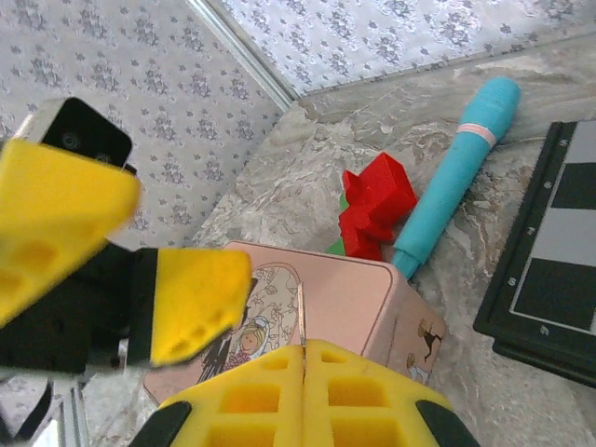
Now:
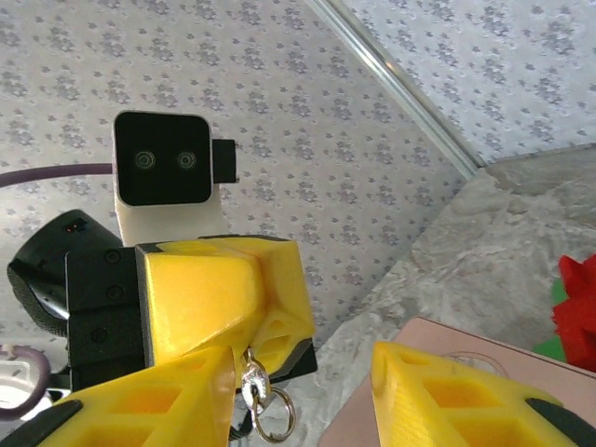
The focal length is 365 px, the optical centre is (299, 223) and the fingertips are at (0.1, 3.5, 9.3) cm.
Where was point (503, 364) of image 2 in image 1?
[296, 266]
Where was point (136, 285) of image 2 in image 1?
out of view
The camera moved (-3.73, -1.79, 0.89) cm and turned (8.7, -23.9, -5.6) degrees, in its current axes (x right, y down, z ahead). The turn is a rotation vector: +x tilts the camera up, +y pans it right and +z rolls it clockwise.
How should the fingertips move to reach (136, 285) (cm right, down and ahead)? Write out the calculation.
Same point in image 1: out of view, so can't triangulate
Depth ≈ 15.0 cm
Right of the camera = (x − centre x) × depth / focal length = (136 − 299) × 15.0 / 365 = -6.7 cm
Down from the camera = (y − centre y) × depth / focal length = (285 − 223) × 15.0 / 365 = 2.5 cm
Offset = (right, down, depth) − fingertips = (-6.7, 2.5, 15.0) − (0.1, 3.5, 9.3) = (-6.8, -1.0, 5.7) cm
Between the fingers? no
